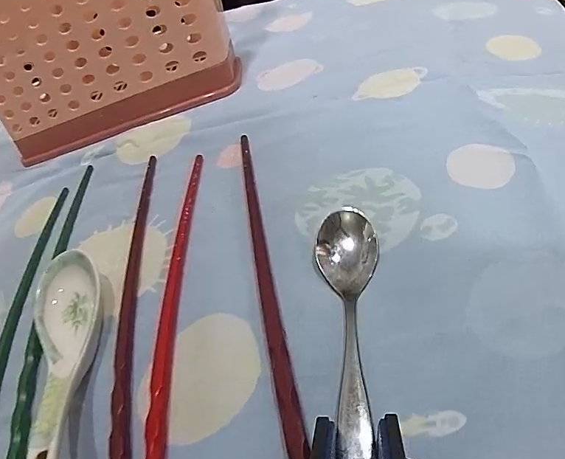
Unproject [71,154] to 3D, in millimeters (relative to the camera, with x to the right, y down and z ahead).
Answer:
(-153, -59, 304)

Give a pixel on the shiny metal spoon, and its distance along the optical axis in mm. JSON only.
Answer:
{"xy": [349, 341], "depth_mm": 143}

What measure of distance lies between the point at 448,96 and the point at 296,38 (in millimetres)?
163

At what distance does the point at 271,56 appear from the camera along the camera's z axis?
0.333 metres

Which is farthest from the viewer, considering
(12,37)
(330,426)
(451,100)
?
(12,37)

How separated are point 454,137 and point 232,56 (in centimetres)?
18.4

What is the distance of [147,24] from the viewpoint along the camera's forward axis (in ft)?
0.867

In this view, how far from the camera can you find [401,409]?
0.123 metres

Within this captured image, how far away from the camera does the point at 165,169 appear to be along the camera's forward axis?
0.256 metres

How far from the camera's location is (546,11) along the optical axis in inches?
11.01

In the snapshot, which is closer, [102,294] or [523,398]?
[523,398]

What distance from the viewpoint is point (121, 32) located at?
10.37 inches

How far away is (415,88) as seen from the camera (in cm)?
24.2

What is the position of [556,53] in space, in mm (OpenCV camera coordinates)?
(164, -121, 238)

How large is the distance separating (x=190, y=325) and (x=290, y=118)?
13.6 centimetres

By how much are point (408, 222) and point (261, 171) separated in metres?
0.084

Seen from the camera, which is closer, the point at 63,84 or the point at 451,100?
the point at 451,100

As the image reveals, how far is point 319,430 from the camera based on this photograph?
106 millimetres

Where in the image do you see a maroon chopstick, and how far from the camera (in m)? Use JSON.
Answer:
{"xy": [273, 333], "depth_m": 0.155}
